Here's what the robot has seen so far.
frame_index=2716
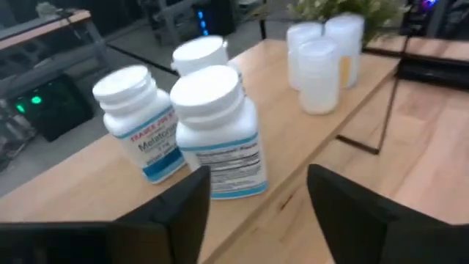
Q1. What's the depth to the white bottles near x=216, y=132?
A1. 14.3 centimetres

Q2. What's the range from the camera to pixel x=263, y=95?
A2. 26.0 centimetres

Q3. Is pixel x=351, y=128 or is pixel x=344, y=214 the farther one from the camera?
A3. pixel x=351, y=128

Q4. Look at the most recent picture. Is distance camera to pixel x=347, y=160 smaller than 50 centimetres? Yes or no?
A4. yes

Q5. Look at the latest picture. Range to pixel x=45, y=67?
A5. 266.5 centimetres

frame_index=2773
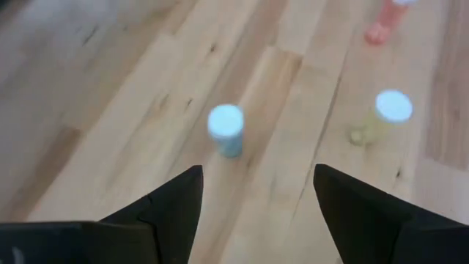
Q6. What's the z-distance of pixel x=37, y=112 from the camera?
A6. 25.8 centimetres

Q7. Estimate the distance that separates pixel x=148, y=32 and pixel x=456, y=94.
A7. 35.6 centimetres

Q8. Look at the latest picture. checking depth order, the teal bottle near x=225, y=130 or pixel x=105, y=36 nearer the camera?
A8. the teal bottle near x=225, y=130

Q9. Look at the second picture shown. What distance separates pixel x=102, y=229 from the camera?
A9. 4.0 centimetres

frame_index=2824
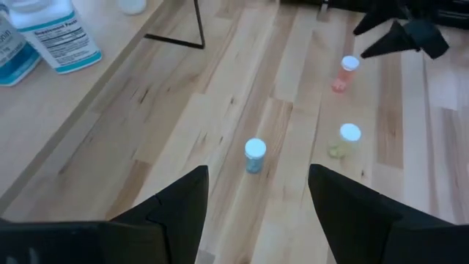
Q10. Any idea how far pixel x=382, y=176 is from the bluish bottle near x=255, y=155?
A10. 19.8 centimetres

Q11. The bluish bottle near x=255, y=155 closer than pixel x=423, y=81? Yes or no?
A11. yes

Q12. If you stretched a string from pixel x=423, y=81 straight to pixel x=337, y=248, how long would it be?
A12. 48.3 centimetres

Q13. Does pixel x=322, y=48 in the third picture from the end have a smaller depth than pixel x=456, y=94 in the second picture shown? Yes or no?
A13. yes

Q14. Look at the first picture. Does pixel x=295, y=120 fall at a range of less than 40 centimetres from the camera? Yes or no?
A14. yes

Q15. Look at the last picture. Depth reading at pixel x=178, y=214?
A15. 6.8 centimetres

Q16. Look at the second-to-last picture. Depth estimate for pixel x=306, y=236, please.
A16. 20.2 centimetres

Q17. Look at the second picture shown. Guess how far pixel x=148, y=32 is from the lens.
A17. 29.6 centimetres

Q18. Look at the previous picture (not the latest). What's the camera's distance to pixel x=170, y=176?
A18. 22.6 centimetres

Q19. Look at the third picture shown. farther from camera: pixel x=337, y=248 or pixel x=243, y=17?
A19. pixel x=243, y=17

